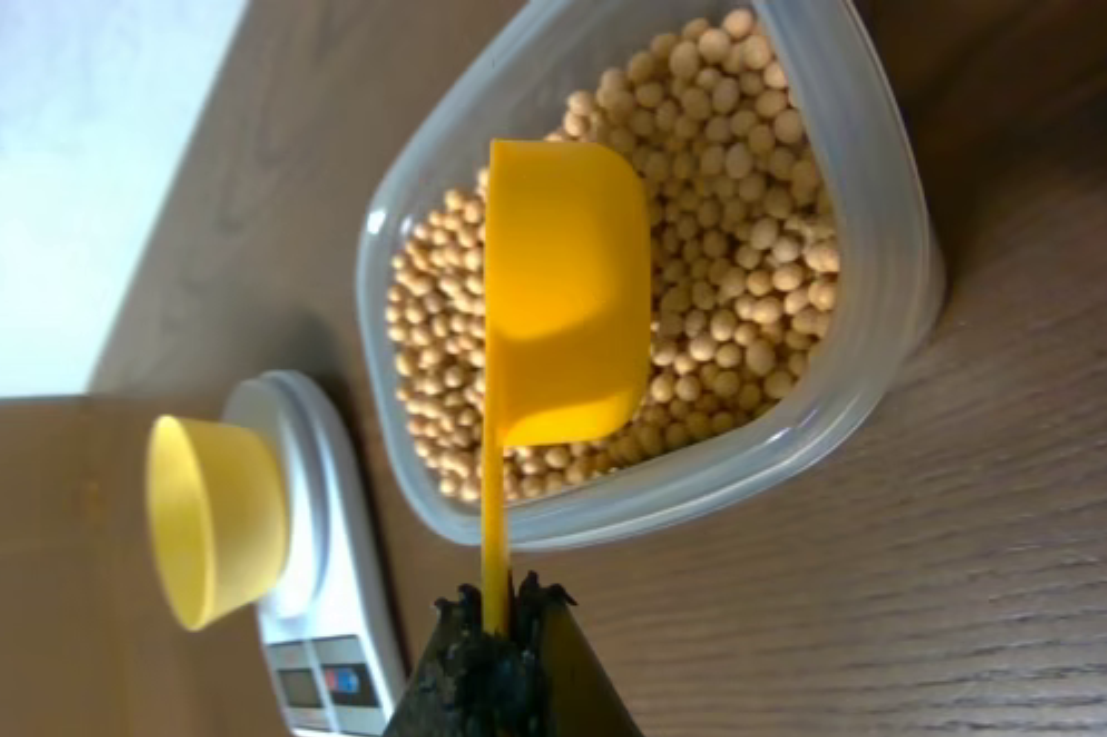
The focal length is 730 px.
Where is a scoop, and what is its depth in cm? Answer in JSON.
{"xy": [551, 286], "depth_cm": 12.7}
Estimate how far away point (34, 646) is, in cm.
98.0
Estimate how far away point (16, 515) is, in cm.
102.0
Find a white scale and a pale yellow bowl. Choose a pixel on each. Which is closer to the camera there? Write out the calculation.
White scale: at (328, 635), depth ≈ 39.6 cm
Pale yellow bowl: at (214, 488), depth ≈ 35.9 cm
Depths: 35.9 < 39.6
Closer: pale yellow bowl
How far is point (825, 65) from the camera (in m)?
0.113
